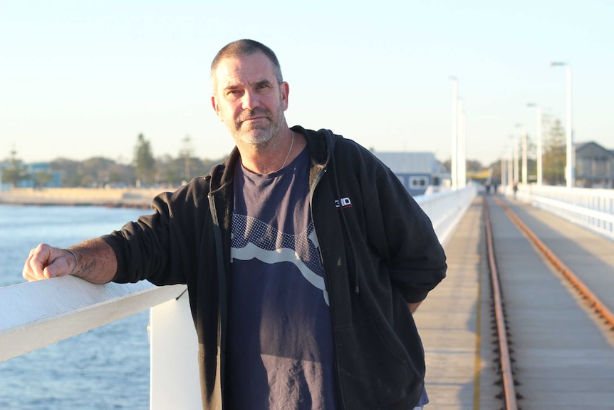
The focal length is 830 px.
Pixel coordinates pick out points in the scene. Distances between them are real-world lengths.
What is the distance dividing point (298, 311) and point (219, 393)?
1.29 ft

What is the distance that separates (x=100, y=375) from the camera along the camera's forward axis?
57.8ft

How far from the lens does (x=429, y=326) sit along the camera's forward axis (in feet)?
30.0

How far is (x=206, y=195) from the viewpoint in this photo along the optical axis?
286 cm

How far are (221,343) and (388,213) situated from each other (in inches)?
27.2

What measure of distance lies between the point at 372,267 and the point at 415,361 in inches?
15.5

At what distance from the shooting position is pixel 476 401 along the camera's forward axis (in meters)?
6.25

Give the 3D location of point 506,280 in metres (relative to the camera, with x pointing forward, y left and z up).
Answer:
(14.34, -3.45, -1.30)

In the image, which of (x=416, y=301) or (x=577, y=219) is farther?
(x=577, y=219)

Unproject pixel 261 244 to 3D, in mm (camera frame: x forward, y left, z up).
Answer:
(2682, 148, -129)

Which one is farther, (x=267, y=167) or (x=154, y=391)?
(x=154, y=391)

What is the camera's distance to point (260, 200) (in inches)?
107

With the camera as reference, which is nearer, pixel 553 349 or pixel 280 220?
pixel 280 220

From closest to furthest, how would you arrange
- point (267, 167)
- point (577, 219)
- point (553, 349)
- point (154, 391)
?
point (267, 167) → point (154, 391) → point (553, 349) → point (577, 219)

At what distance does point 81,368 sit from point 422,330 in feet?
38.6

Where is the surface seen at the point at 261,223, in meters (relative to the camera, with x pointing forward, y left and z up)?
(2.70, 0.15, -0.06)

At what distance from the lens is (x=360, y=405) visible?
8.59 feet

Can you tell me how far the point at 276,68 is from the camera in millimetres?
2803

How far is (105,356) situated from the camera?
63.7 feet

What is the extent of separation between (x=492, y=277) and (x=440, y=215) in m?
3.85

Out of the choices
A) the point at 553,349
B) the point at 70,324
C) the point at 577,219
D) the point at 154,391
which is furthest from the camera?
the point at 577,219

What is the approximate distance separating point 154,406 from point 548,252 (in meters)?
16.7

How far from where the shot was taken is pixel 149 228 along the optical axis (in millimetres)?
2816
